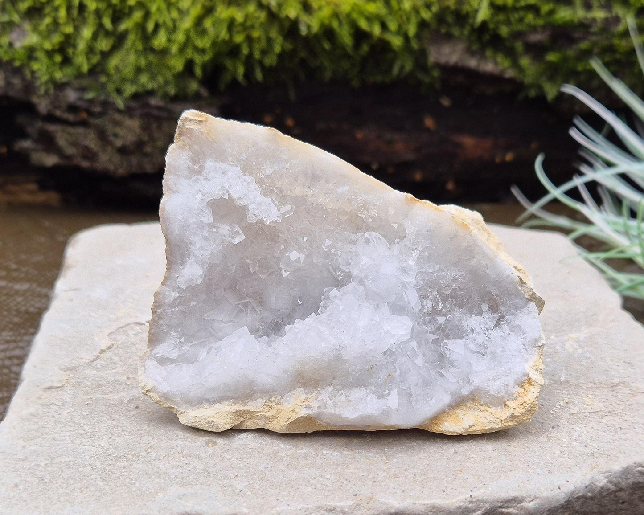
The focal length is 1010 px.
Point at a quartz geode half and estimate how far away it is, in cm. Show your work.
Pixel: (328, 297)
Edge pixels: (163, 230), (540, 378)
Apparent size = √((540 - 163)² + (378 - 230)²) = 405 px
Physical size ≈ 10.0 cm
Distance = focal length · physical size / apparent size = 1010 · 10.0 / 405 = 24.9 cm
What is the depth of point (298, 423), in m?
0.249
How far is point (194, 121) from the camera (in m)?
0.247
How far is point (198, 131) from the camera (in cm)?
24.7
